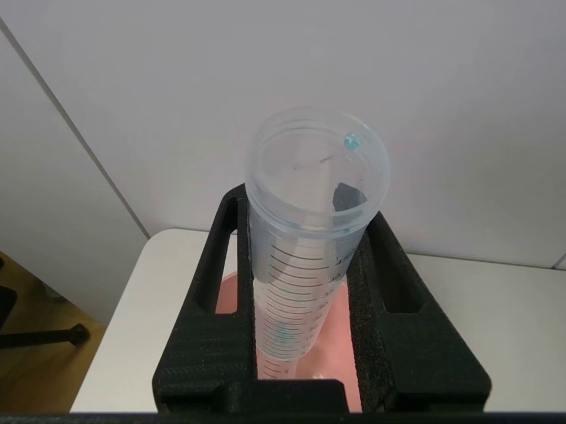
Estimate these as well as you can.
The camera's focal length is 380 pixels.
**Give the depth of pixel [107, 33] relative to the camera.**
Approximately 22.4 cm.

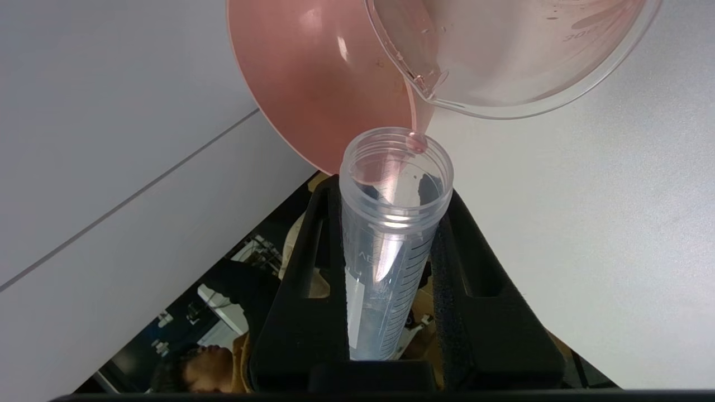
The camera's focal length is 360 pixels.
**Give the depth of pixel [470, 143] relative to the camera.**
Approximately 27.5 cm.

